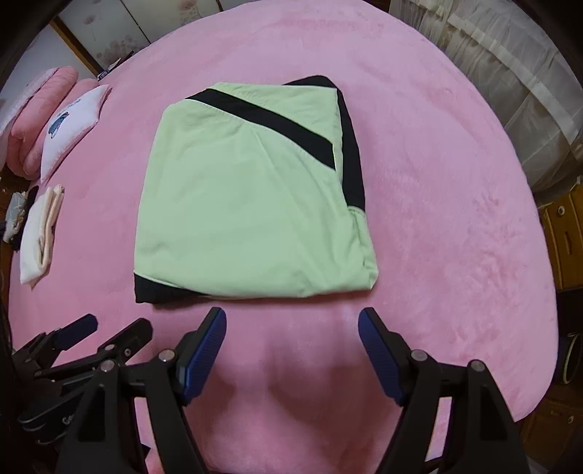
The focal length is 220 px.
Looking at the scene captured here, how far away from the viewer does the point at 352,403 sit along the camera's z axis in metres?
0.177

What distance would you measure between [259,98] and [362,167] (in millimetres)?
178

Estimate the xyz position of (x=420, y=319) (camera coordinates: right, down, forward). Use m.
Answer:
(0.124, 0.068, 0.183)

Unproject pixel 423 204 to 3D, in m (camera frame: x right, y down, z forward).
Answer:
(0.141, -0.049, 0.206)

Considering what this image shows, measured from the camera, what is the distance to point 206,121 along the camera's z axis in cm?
27.0

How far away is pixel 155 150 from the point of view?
0.268 metres

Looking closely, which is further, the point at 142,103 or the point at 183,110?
the point at 142,103

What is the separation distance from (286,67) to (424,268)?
0.394 meters

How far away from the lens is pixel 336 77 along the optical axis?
0.274 metres

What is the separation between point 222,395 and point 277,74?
47.9 centimetres

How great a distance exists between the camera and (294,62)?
30.5cm

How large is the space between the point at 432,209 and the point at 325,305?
0.153m

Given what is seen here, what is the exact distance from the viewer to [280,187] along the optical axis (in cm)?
23.4

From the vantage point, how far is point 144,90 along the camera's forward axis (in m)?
0.419

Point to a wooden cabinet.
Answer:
[564,237]

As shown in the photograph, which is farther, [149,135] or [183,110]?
[149,135]

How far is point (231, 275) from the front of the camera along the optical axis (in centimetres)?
21.3

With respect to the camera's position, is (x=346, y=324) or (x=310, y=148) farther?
(x=310, y=148)
